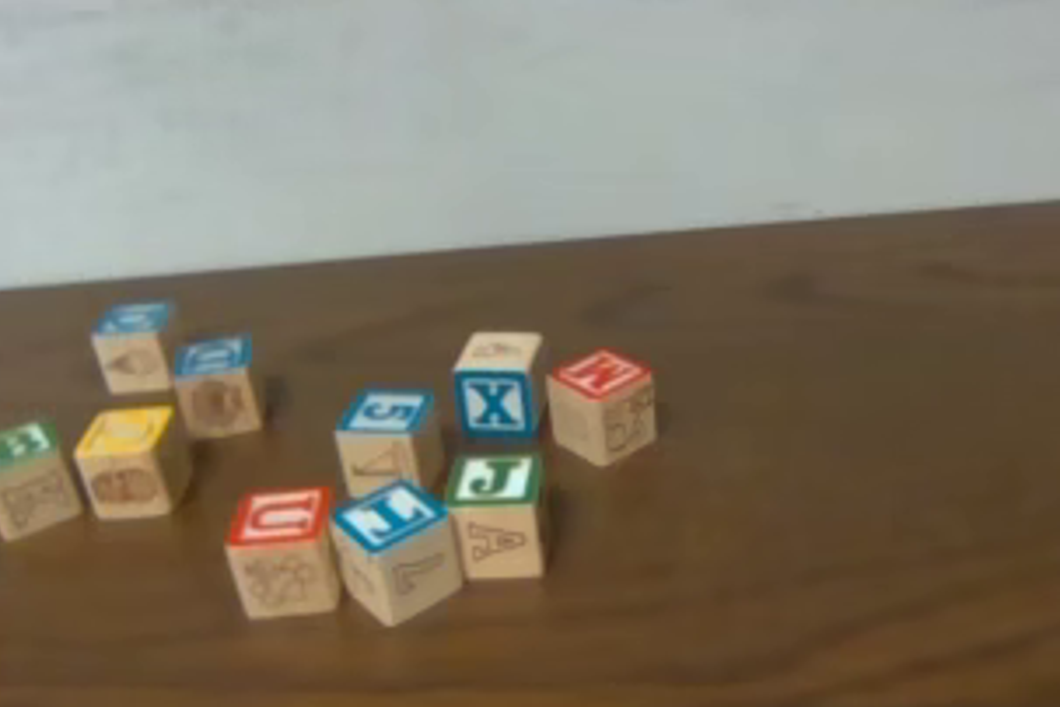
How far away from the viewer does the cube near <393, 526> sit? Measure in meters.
It's about 0.358 meters away.
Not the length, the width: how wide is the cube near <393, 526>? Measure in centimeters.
roughly 4.0 centimeters
